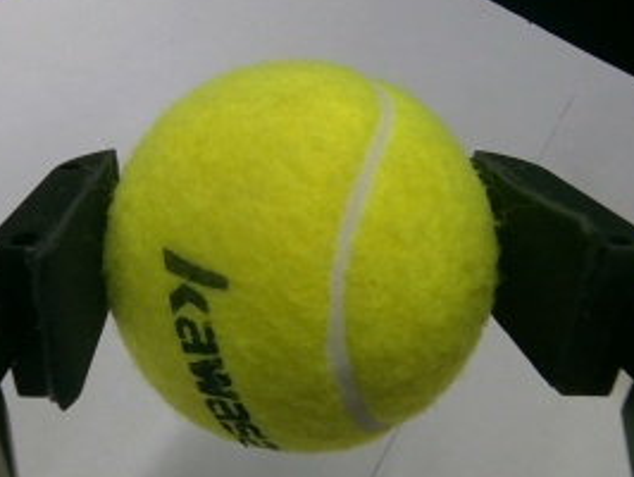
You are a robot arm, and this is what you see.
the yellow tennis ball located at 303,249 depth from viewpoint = 6.9 cm.
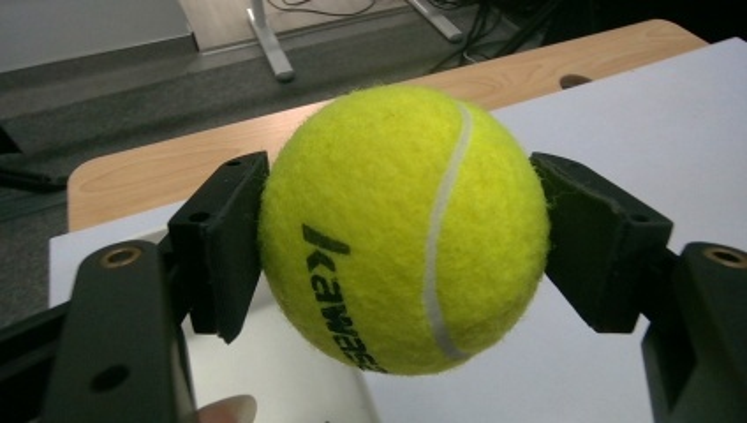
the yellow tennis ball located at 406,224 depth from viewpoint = 7.0 cm.
